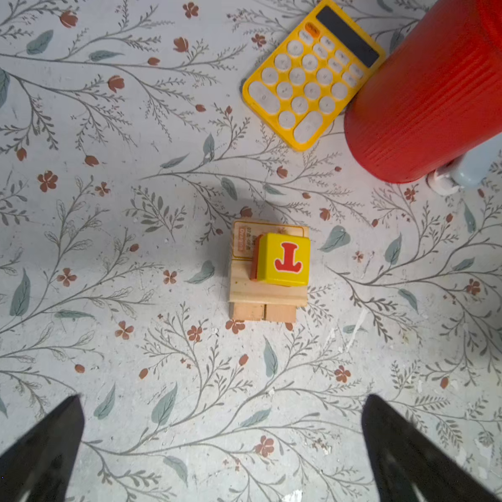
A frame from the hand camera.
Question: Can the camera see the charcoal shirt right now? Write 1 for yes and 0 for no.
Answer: 0

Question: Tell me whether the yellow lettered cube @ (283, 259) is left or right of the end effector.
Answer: right

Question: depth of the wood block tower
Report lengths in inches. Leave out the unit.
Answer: 8.3

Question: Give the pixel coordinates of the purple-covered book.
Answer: Not in the image.

